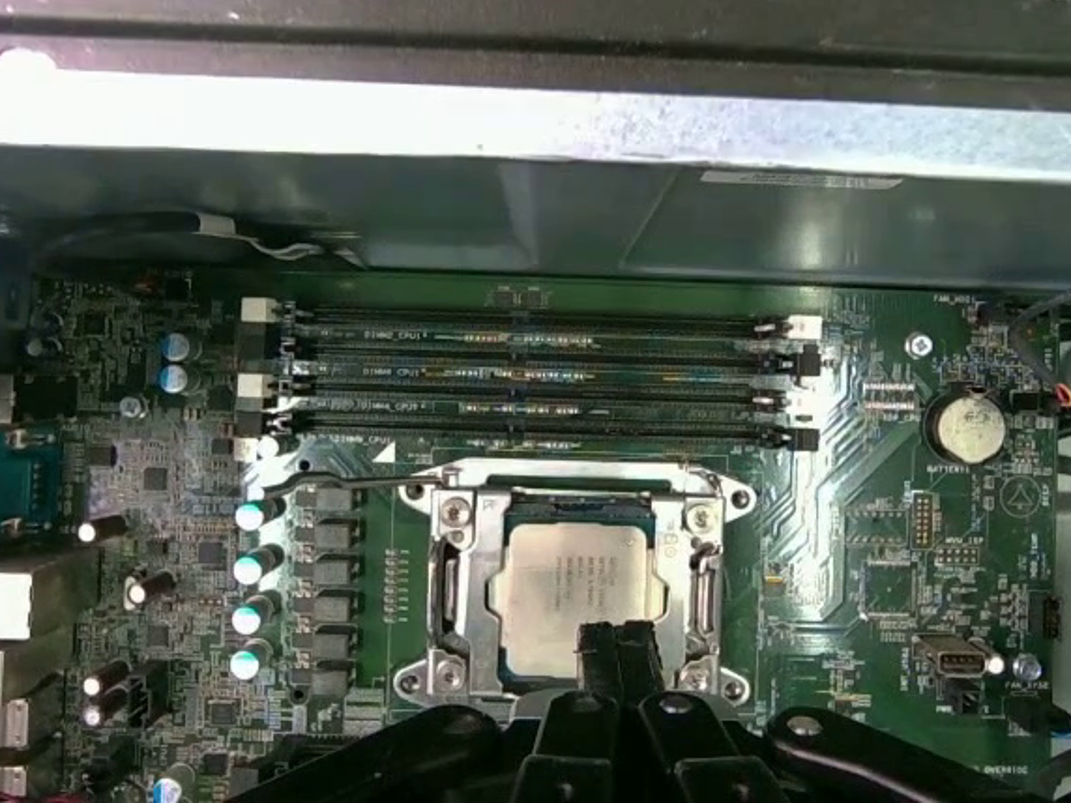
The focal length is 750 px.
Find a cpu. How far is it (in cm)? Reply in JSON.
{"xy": [570, 584], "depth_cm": 21.0}
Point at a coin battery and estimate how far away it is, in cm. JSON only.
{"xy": [965, 427], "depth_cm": 21.6}
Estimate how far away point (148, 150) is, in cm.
6.9
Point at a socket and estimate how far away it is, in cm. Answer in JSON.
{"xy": [452, 588], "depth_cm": 21.1}
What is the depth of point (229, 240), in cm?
18.7
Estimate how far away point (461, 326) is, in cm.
21.7
